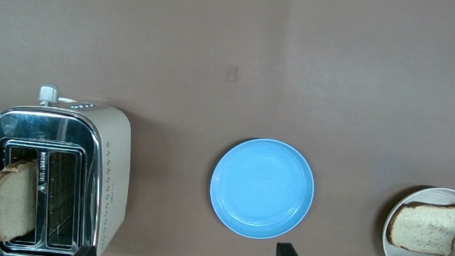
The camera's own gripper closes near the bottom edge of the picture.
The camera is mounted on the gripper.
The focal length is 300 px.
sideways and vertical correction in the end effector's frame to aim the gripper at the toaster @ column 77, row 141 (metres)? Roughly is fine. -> Left: 0.16m, then up: 0.03m
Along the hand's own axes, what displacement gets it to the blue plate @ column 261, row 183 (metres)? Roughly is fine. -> Right: 0.12m, then down: 0.07m, then forward: 0.42m
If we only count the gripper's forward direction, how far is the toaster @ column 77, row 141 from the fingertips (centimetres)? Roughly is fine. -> 24cm
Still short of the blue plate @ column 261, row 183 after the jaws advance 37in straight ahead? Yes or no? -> No
